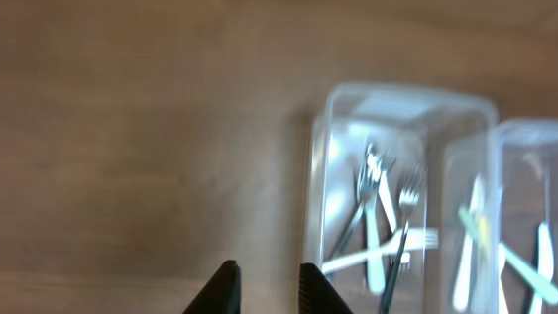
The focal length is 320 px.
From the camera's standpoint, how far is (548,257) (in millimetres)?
456

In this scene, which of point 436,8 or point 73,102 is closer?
point 73,102

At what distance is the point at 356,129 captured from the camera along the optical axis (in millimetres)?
424

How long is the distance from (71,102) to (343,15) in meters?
0.358

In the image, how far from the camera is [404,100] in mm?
361

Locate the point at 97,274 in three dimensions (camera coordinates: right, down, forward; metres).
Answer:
(-0.206, 0.134, 0.357)

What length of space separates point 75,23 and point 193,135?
19.2cm

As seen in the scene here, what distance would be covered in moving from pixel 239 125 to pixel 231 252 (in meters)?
0.154

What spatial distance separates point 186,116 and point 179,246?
0.155m

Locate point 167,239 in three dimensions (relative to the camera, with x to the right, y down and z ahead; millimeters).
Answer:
(-130, 97, 373)

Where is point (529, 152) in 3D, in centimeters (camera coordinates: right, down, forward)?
(35.9, -0.7, 46.5)

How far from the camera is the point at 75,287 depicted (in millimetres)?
352

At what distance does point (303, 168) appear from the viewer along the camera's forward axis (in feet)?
1.338

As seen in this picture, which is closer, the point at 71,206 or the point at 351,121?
the point at 71,206

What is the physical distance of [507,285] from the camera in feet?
1.451

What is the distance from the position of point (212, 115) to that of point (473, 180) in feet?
1.189

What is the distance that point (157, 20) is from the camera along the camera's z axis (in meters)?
0.391

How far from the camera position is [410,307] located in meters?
0.417

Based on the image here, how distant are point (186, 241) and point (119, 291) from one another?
9.3cm

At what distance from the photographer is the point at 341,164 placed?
0.417m
